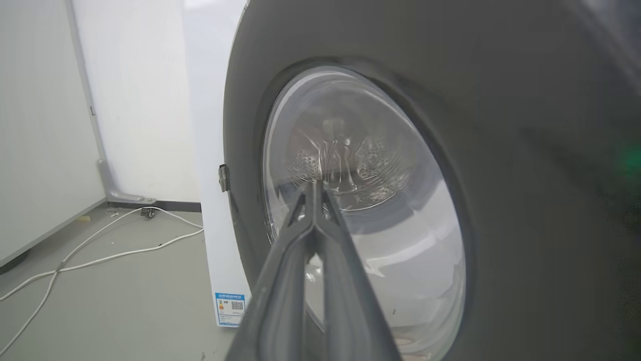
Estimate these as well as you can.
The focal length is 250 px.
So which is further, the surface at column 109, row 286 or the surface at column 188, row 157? the surface at column 188, row 157
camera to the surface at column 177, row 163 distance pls around 42.3 in
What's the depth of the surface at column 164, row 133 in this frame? around 40.1 in
